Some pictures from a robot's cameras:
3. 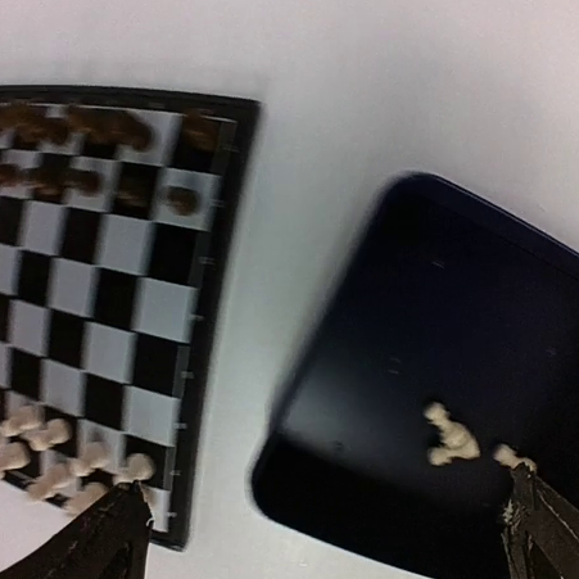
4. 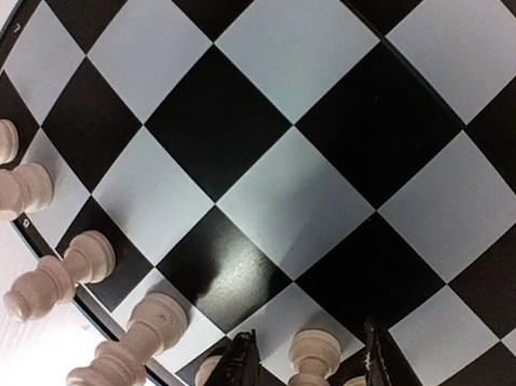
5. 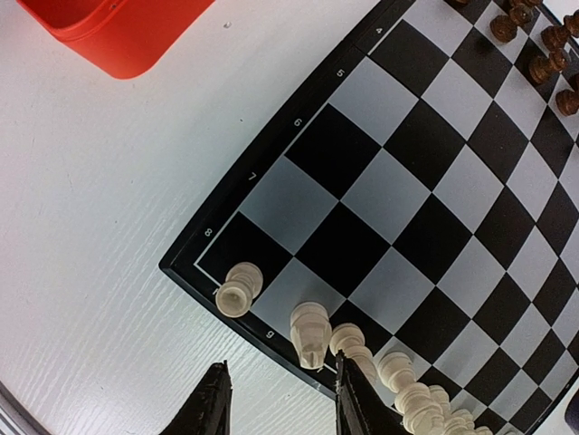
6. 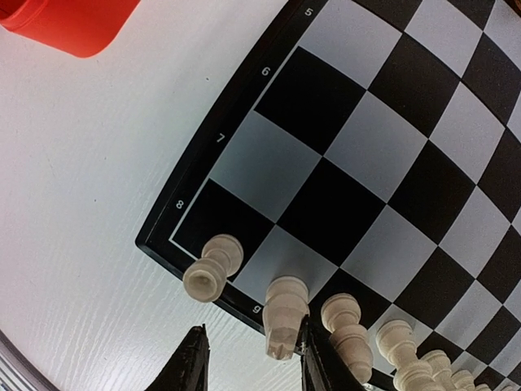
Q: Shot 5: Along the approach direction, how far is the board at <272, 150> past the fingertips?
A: The board at <272, 150> lies ahead of the gripper tips, along the gripper axis, by 7.3 centimetres.
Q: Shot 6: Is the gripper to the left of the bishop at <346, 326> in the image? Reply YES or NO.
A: YES
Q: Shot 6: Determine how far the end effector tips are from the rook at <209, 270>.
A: The straight-line distance between the gripper tips and the rook at <209, 270> is 3.4 centimetres.
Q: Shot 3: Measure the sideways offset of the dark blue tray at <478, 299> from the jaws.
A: The side offset from the fingertips to the dark blue tray at <478, 299> works out to 9.1 centimetres to the right.
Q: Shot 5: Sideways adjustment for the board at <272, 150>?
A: The lateral move that lines the hand up with the board at <272, 150> is 0.3 centimetres to the left.
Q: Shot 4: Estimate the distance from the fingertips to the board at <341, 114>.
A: The gap from the gripper tips to the board at <341, 114> is around 6.4 centimetres.
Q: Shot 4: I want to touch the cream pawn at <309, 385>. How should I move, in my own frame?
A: The arm brings its fingertips to the cream pawn at <309, 385> by translating the gripper 0.0 centimetres to the left, 0.4 centimetres down and 1.0 centimetres back.
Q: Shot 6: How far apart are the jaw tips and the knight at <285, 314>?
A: Straight-line range from the fingertips to the knight at <285, 314>: 1.6 centimetres.
